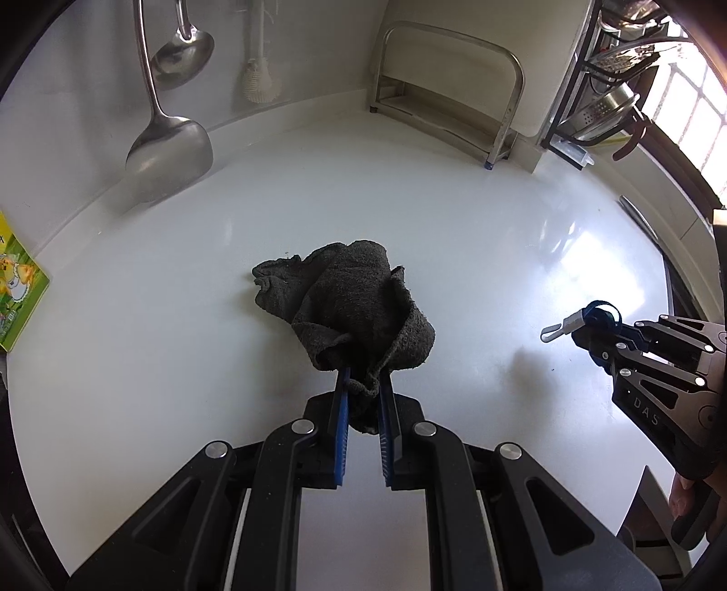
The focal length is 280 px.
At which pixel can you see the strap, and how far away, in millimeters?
(602,314), 135 millimeters

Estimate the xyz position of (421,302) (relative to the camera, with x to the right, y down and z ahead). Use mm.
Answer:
(41, -1, 195)

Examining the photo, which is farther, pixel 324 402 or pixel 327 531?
pixel 327 531

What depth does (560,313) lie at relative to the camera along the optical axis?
203 mm

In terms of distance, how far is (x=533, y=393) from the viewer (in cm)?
16.5

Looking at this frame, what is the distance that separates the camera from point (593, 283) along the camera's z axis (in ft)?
0.752

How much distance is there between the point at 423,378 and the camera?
0.544 feet

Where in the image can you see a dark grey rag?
[355, 305]

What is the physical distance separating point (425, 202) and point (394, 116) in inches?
8.68

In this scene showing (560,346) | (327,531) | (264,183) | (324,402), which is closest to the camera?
(324,402)

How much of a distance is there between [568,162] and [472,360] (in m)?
0.371

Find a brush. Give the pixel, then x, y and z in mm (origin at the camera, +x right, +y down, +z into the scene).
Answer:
[259,77], at (-120, -260, 225)

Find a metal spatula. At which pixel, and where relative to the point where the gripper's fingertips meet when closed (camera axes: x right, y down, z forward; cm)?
(171,146), offset (-17.6, -17.9, 4.8)

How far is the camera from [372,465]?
0.137 meters

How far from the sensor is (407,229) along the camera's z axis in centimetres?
23.1

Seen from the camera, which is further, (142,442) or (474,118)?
(474,118)

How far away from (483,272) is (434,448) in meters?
0.180

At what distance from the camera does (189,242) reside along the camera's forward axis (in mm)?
206

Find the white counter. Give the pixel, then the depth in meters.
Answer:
(182,318), 0.169 meters

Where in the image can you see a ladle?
(184,55)

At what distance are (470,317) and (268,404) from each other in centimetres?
14.8

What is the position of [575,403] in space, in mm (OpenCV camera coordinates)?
(165, 78, 161)

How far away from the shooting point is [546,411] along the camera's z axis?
15.7 cm
